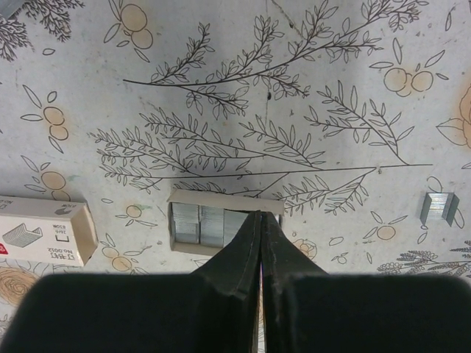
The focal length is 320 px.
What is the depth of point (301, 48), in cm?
12.3
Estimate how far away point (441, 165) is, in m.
0.142
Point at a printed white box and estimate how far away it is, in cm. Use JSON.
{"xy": [32, 229], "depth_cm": 15.9}
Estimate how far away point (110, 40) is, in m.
0.127
